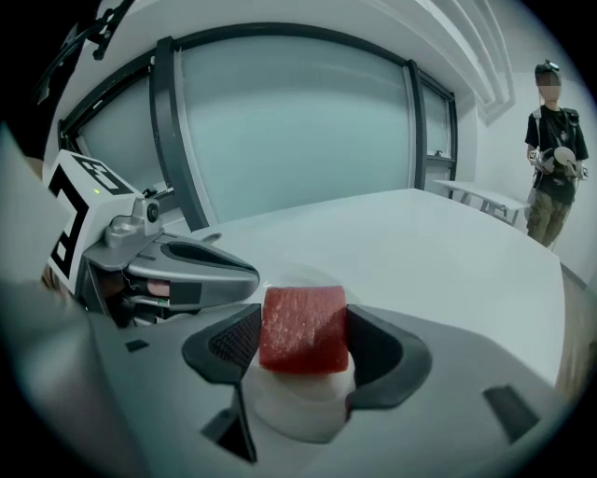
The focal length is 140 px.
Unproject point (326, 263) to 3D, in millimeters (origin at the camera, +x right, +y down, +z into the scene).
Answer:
(39, 42, 218)

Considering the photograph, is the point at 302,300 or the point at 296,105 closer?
the point at 302,300

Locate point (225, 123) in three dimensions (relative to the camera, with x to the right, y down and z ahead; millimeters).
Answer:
(-368, -553, 528)

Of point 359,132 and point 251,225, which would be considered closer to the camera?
point 251,225

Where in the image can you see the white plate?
(297,407)

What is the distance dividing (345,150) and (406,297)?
89.9cm

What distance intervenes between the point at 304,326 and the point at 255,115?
845mm

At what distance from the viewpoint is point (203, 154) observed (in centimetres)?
55.9

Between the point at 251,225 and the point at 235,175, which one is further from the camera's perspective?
the point at 235,175

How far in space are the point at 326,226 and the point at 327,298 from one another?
22.8 centimetres

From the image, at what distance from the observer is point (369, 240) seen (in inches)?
9.94

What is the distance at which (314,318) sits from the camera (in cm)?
9.8

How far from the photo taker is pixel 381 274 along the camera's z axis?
0.595 ft

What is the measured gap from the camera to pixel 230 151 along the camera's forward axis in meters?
0.599

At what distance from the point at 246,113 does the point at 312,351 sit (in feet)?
2.863

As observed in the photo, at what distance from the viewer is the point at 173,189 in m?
0.490

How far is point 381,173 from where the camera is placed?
94.0 centimetres

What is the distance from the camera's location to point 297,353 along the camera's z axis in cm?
8.8
